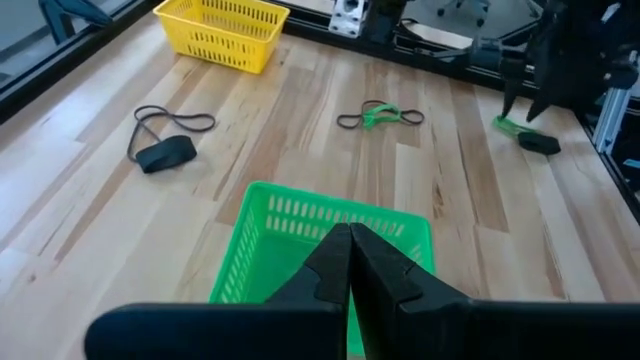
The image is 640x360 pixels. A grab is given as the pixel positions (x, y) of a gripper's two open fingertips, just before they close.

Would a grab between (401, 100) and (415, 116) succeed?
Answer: No

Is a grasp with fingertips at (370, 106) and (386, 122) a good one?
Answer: Yes

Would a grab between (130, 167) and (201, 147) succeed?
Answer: Yes

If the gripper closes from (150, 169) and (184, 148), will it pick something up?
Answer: No

